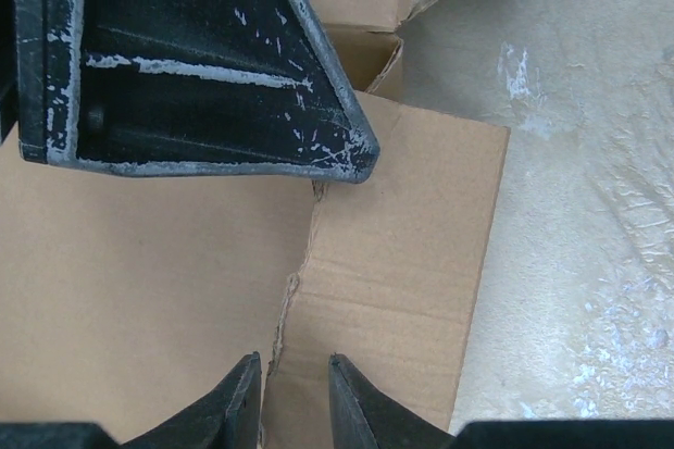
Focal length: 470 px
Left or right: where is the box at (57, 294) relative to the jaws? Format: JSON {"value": "left"}
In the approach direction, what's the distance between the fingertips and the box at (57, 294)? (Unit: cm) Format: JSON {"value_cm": 7.7}
